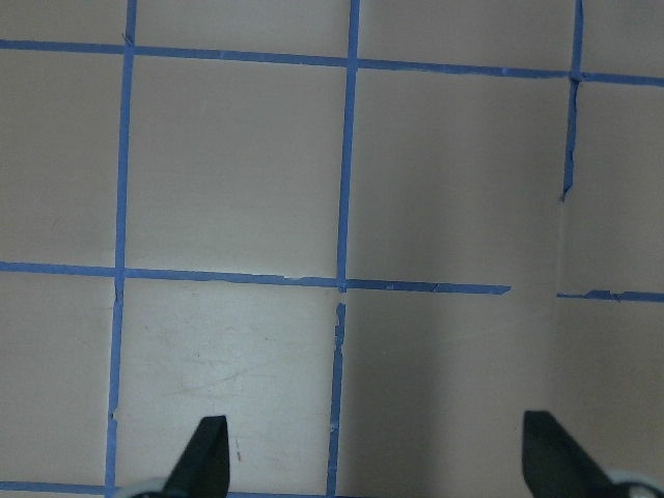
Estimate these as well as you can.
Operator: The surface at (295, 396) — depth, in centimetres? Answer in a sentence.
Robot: The surface at (295, 396) has a depth from the camera of 52.6 centimetres.
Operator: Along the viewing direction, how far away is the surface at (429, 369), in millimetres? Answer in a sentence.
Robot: Seen from the camera, the surface at (429, 369) lies at a depth of 529 millimetres.
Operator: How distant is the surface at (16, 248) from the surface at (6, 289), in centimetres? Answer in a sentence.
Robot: The estimated distance from the surface at (16, 248) to the surface at (6, 289) is 4.6 centimetres.
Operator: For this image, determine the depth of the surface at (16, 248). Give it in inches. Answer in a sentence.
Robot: The surface at (16, 248) sits 20.3 inches from the camera.
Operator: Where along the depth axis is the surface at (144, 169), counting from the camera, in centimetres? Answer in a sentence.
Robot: Along the camera's viewing axis, the surface at (144, 169) is 51.8 centimetres out.
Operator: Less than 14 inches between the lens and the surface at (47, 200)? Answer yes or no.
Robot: no
